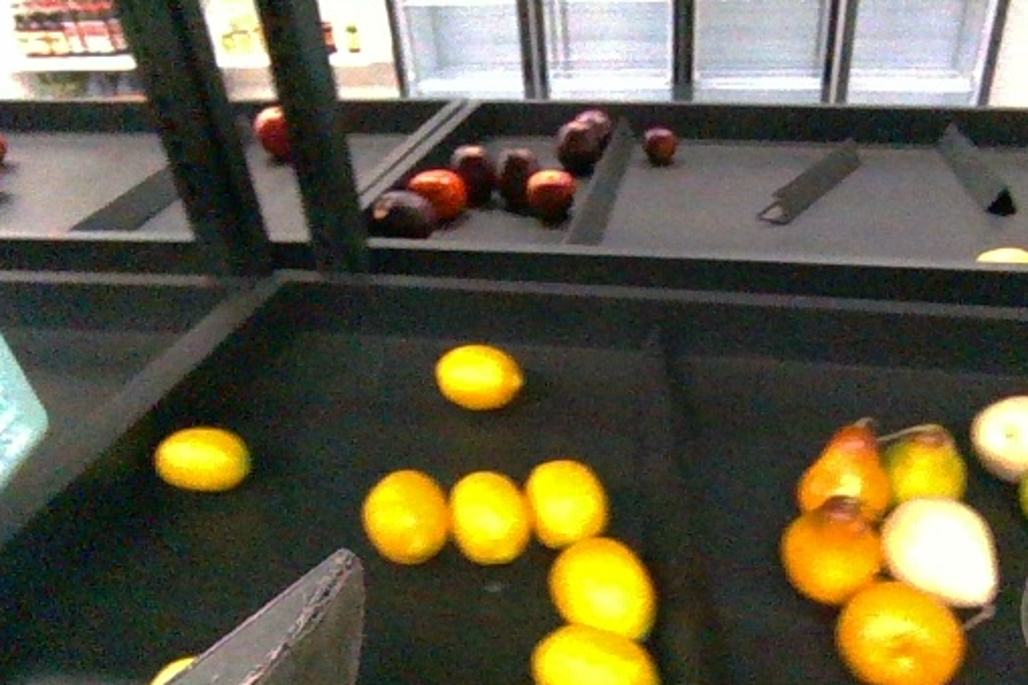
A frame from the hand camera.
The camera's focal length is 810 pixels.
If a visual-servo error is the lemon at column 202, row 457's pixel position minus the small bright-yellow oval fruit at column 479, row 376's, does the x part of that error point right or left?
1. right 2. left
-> 2. left
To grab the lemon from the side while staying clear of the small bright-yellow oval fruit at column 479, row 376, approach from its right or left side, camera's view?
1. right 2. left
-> 2. left
